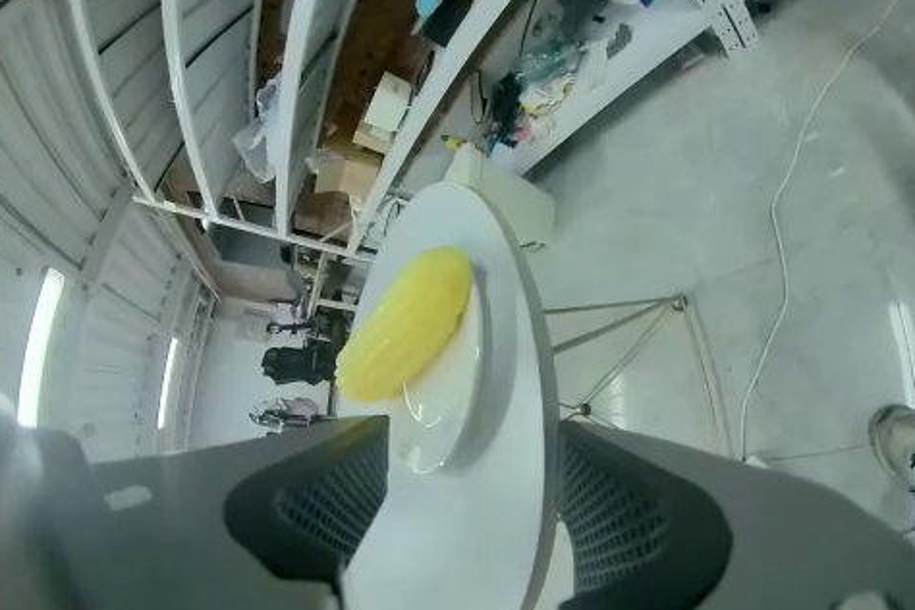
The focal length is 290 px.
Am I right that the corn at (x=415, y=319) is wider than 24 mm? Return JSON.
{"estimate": true}
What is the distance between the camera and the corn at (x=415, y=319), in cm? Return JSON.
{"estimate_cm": 14.4}
